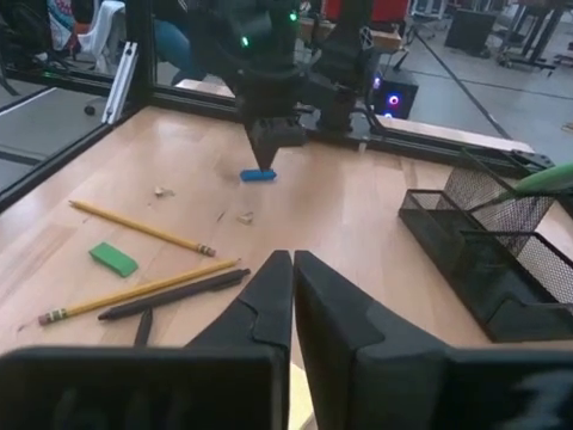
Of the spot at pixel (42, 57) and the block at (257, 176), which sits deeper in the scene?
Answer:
Of the spot at pixel (42, 57) and the block at (257, 176), the camera is farther from the spot at pixel (42, 57).
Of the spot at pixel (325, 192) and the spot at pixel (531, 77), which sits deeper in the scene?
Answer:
Of the spot at pixel (325, 192) and the spot at pixel (531, 77), the camera is farther from the spot at pixel (531, 77).
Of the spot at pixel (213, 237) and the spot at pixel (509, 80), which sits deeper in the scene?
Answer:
Of the spot at pixel (213, 237) and the spot at pixel (509, 80), the camera is farther from the spot at pixel (509, 80).
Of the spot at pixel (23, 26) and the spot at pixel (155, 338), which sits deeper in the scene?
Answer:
Of the spot at pixel (23, 26) and the spot at pixel (155, 338), the camera is farther from the spot at pixel (23, 26).
